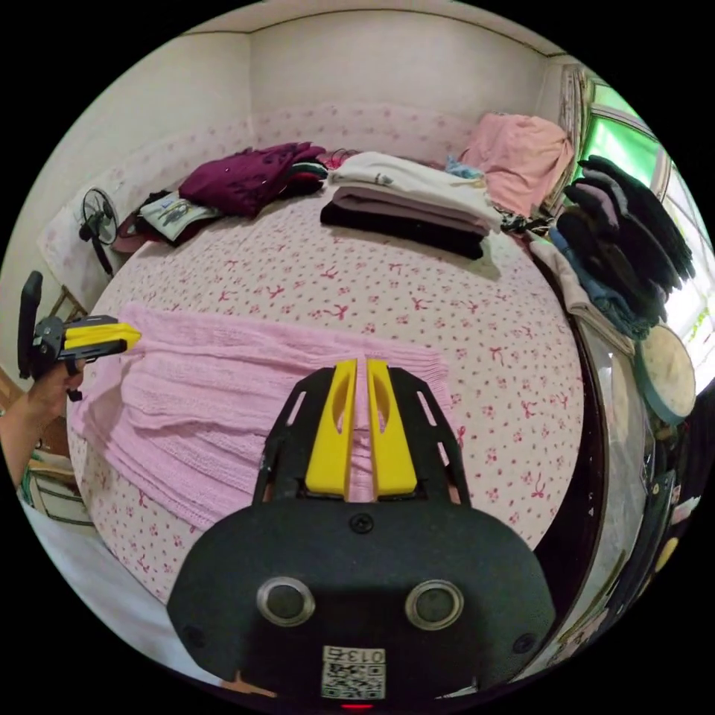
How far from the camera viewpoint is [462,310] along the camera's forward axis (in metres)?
0.328

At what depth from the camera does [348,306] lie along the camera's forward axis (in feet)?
1.038

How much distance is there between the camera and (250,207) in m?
0.428

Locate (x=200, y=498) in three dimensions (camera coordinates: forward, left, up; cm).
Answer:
(16.1, 17.6, -14.9)

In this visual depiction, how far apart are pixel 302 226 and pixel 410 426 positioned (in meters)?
0.546

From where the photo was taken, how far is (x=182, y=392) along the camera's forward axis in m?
0.221

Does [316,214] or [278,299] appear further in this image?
[316,214]

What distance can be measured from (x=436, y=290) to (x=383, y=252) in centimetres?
14.2

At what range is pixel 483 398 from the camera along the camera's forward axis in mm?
253

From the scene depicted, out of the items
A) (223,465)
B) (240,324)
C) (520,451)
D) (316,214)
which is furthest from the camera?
(316,214)

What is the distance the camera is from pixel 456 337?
0.300 meters

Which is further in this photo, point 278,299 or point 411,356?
point 278,299

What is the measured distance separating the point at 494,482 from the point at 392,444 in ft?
0.764

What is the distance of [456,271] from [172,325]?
0.560m

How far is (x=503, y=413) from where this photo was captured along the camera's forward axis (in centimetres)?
24.3

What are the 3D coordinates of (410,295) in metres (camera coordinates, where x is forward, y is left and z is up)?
(0.336, -0.086, 0.116)

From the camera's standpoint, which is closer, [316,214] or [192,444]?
[192,444]

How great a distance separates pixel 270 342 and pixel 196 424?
0.143m

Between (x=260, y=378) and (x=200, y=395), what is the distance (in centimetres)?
8.9

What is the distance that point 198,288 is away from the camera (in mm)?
332

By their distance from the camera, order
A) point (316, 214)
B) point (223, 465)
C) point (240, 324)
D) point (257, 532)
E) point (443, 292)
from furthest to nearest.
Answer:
point (316, 214) → point (443, 292) → point (240, 324) → point (223, 465) → point (257, 532)

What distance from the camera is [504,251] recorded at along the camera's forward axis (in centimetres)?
46.6

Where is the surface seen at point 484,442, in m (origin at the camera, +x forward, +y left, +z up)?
(0.224, -0.158, -0.100)
